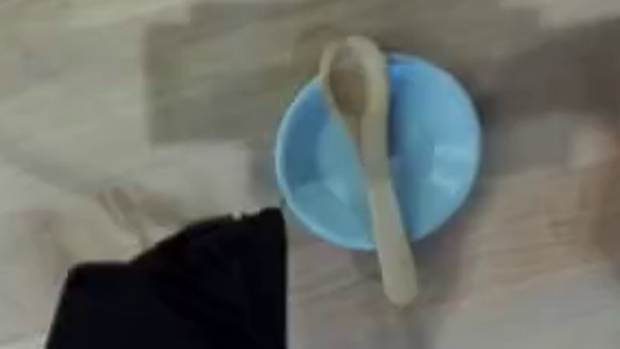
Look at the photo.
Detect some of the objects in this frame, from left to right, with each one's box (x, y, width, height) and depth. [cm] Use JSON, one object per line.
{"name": "light blue bowl", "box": [275, 55, 207, 196], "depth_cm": 30.7}
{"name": "wooden spoon", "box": [319, 37, 98, 268], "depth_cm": 28.4}

